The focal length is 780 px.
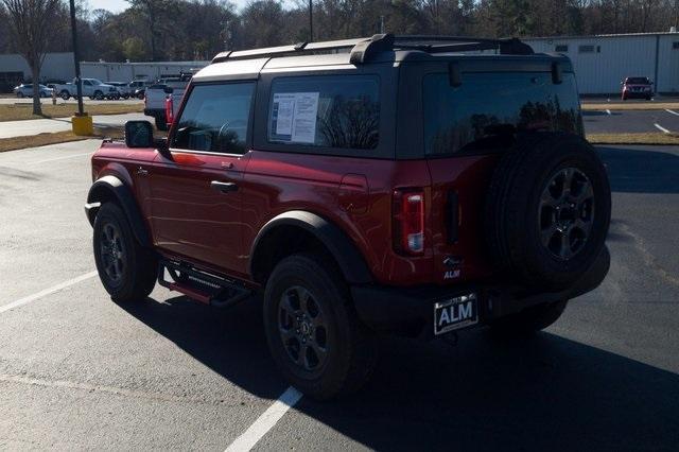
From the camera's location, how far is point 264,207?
500cm

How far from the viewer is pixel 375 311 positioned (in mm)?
4242

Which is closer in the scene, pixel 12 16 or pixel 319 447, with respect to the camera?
pixel 319 447

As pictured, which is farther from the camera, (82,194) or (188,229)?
(82,194)

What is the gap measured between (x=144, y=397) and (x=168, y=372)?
42cm

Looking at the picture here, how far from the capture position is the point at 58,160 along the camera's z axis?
19078mm

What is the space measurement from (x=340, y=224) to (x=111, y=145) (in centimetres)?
342

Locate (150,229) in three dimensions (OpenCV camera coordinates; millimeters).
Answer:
(-1562, 31, 6449)

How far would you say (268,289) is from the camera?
499cm

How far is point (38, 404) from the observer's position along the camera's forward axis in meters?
4.83

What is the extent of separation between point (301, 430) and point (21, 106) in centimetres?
5218

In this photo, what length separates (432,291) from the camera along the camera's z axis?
4.26 meters

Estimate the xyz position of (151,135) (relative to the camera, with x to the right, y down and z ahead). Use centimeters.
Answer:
(-154, -74, 641)

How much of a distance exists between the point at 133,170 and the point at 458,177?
10.7 feet

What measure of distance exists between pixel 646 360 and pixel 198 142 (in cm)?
353

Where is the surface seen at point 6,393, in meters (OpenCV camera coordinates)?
(-2.14, 1.07, 5.02)

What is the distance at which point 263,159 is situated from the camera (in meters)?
5.06

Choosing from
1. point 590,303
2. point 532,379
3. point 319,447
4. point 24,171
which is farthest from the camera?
point 24,171

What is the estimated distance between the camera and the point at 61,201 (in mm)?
12820

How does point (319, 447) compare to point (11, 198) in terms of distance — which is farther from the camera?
point (11, 198)

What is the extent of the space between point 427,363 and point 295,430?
51.6 inches

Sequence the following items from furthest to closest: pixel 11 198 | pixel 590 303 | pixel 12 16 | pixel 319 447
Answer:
pixel 12 16 → pixel 11 198 → pixel 590 303 → pixel 319 447

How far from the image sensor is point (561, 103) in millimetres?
5117
